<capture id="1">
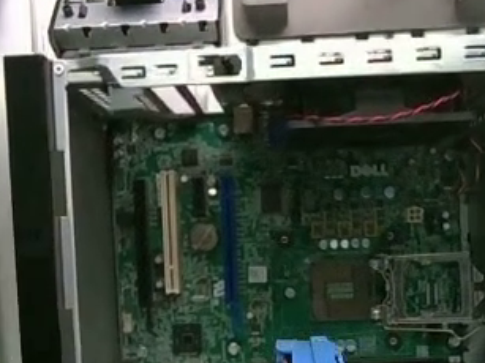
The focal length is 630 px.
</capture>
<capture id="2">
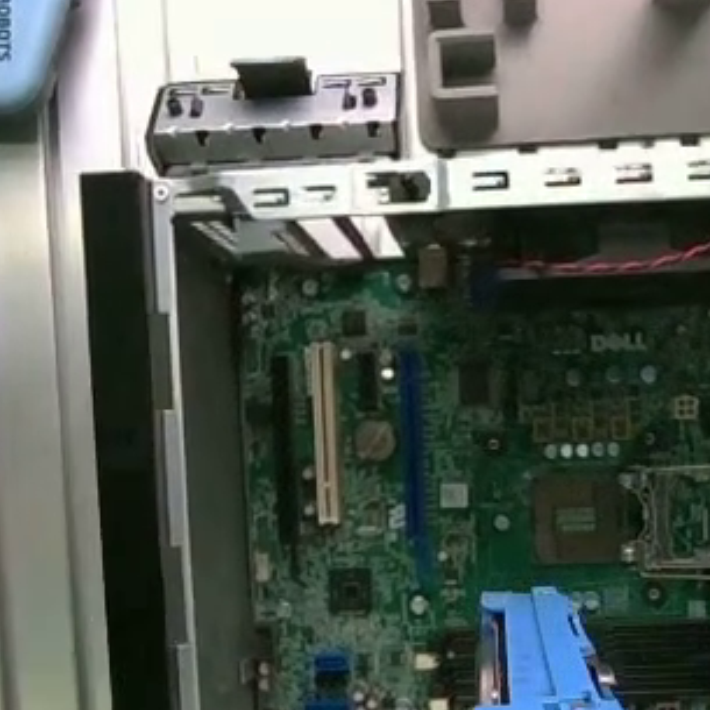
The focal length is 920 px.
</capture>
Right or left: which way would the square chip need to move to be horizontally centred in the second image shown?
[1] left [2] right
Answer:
[1]
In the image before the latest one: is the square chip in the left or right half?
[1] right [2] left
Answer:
[1]
